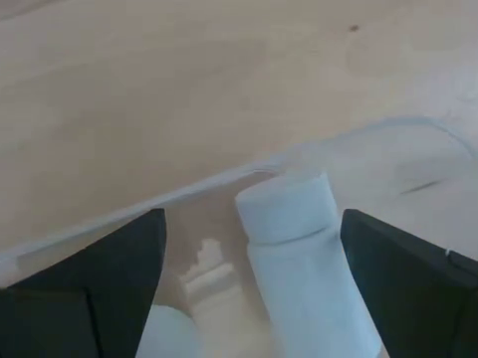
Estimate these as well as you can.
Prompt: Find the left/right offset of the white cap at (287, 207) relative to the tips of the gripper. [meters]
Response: Right by 0.013 meters.

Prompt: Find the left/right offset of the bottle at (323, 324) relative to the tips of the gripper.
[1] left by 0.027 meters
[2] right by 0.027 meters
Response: 2

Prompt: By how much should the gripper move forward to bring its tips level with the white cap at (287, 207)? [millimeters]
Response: 11 millimeters.

